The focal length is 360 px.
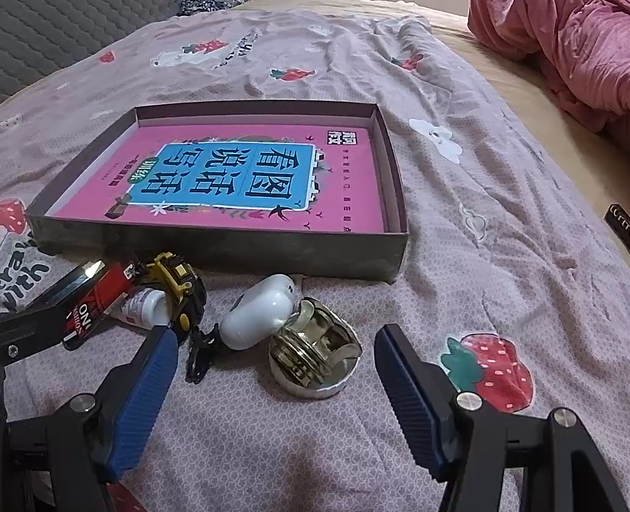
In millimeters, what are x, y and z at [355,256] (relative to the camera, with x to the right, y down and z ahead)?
(26, 1, 224)

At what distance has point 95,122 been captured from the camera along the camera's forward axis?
40.1 centimetres

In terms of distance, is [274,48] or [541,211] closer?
[541,211]

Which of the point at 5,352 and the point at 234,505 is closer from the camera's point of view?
the point at 5,352

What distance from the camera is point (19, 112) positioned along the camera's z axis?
0.43 meters

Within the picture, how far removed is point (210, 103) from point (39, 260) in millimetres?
262

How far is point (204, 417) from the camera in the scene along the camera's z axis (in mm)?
167

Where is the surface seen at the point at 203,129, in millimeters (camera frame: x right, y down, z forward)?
(-129, -148, 384)

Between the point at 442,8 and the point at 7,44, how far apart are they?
2876 mm

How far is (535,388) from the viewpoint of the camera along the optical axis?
0.18m

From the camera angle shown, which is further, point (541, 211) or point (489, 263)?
point (541, 211)

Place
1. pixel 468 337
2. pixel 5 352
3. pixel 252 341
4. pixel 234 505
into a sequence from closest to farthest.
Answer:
pixel 5 352, pixel 234 505, pixel 252 341, pixel 468 337

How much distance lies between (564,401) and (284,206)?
253mm

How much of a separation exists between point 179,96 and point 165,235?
1.149 ft

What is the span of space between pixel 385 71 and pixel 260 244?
486 mm

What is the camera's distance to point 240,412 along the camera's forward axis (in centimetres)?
17.1

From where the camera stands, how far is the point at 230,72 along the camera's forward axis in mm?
523

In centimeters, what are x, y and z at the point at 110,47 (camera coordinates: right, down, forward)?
(-48.8, -50.7, 64.9)

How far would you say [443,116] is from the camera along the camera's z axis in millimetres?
445

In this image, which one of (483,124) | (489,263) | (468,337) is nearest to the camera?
(468,337)

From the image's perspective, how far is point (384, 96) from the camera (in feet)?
1.47

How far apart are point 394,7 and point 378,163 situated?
4.566ft

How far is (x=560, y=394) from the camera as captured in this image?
17.7cm
